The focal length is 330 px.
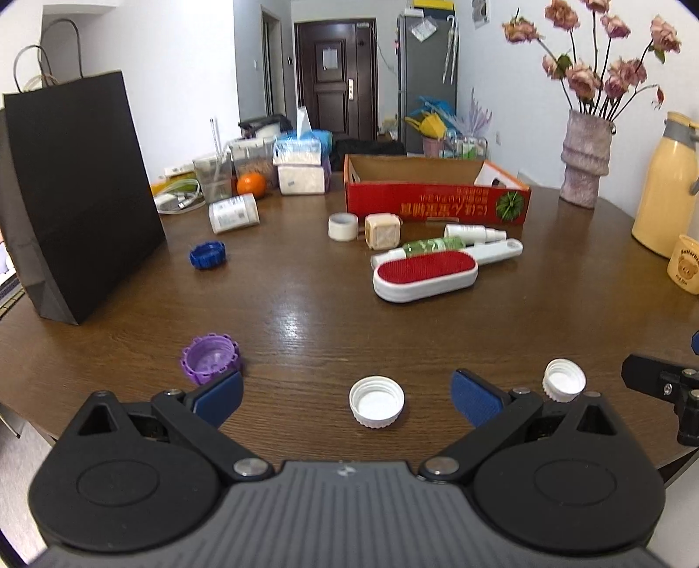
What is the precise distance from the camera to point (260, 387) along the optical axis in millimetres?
263

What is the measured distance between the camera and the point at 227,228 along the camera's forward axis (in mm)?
525

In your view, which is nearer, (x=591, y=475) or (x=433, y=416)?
(x=591, y=475)

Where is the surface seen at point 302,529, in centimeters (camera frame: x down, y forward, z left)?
(3.8, 4.2, 0.7)

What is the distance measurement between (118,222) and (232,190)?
316 millimetres

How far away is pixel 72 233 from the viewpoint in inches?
12.22

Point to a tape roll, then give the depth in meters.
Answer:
[342,225], 0.471 meters

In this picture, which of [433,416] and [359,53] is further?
[359,53]

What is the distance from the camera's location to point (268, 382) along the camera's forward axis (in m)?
0.27

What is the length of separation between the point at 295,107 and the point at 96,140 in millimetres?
4560

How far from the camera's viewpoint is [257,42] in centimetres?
256.4

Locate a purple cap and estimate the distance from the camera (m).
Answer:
[210,359], 0.284 m

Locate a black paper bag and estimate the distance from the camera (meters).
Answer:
(74, 192), 0.306 meters

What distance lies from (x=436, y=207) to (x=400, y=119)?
2959 millimetres

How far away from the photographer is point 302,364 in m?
0.28

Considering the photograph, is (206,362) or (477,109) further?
(477,109)

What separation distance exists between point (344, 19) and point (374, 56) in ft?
2.46

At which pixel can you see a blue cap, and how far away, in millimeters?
(206, 254), 433 millimeters

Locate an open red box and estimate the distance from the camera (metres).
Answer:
(437,202), 0.509 metres

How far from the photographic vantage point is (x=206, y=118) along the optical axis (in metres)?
2.48

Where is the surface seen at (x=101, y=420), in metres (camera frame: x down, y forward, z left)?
(0.038, 0.071, 0.073)

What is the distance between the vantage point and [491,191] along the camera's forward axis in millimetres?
493

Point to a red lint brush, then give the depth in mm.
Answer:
(425, 275), 346 mm
